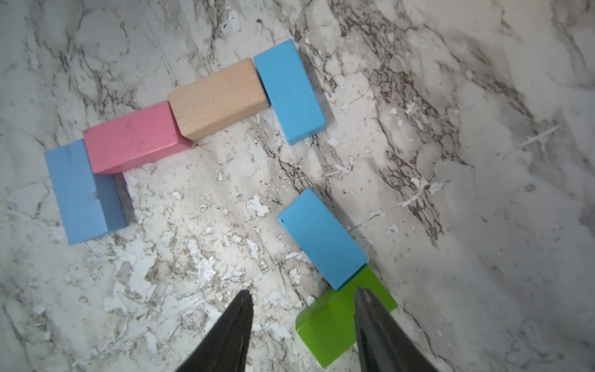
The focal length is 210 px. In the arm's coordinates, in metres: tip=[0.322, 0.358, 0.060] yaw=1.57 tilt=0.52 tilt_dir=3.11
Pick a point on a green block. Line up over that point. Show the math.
Green block: pixel (331, 325)
Going straight down, the gripper lands at: (299, 266)
Gap right in the image: about 0.020 m
Gap up in the image: about -0.030 m
Image right, in the arm's axes = (cos(yaw), sin(yaw)) = (cos(1.57), sin(1.57)) = (0.001, 1.000)
Image up, in the arm's axes = (-sin(yaw), cos(yaw)) = (-1.000, 0.001)
Move = gap right * image right + gap up * image up = 0.020 * (0.001, 1.000) + (-0.030) * (-1.000, 0.001) = (0.030, 0.020) m
New position = tip + move = (0.322, 0.358) + (0.030, 0.020) = (0.352, 0.378) m
Distance to move = sqrt(0.030^2 + 0.020^2) = 0.036 m
Already lined up (within 0.02 m)? 0.036 >= 0.02, so no
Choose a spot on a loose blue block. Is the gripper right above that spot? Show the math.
Loose blue block: pixel (322, 238)
Going straight down, the gripper lands at: (299, 266)
Gap right in the image: about 0.014 m
Gap up in the image: about 0.021 m
Image right, in the arm's axes = (cos(yaw), sin(yaw)) = (cos(1.57), sin(1.57)) = (0.001, 1.000)
Image up, in the arm's axes = (-sin(yaw), cos(yaw)) = (-1.000, 0.001)
Move = gap right * image right + gap up * image up = 0.014 * (0.001, 1.000) + 0.021 * (-1.000, 0.001) = (-0.021, 0.014) m
New position = tip + move = (0.322, 0.358) + (-0.021, 0.014) = (0.301, 0.372) m
Distance to move = sqrt((-0.021)^2 + 0.014^2) = 0.025 m
Lined up (within 0.02 m)? 0.025 >= 0.02, so no
